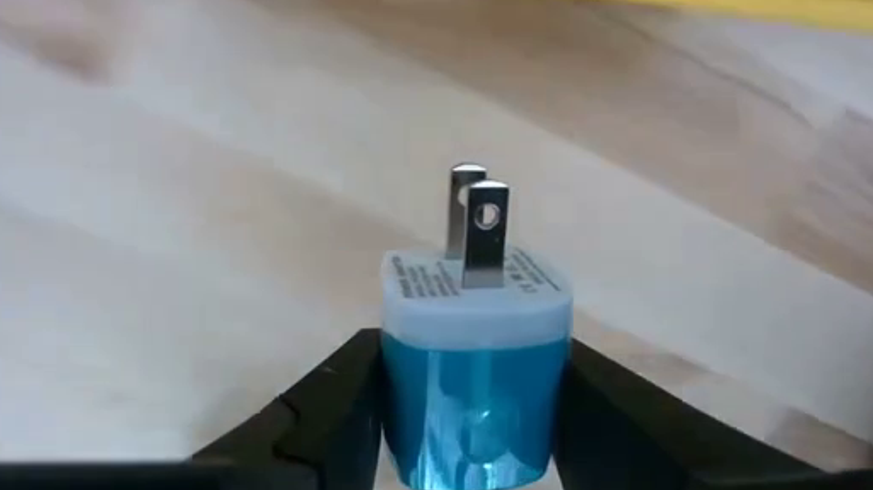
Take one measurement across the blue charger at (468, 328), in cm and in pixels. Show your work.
True size: about 3.0 cm
Endpoints: (383, 328), (570, 328)
Size in the image = 570 - 383 = 187 px
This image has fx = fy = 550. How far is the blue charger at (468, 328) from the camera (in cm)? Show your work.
Depth = focal length * true size / size in the image = 550 * 3.0 / 187 = 8.8 cm
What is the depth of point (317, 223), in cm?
16.5
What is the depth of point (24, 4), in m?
0.150
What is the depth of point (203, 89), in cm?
15.5
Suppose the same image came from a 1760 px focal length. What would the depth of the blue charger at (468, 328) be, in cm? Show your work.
Depth = focal length * true size / size in the image = 1760 * 3.0 / 187 = 28.2 cm
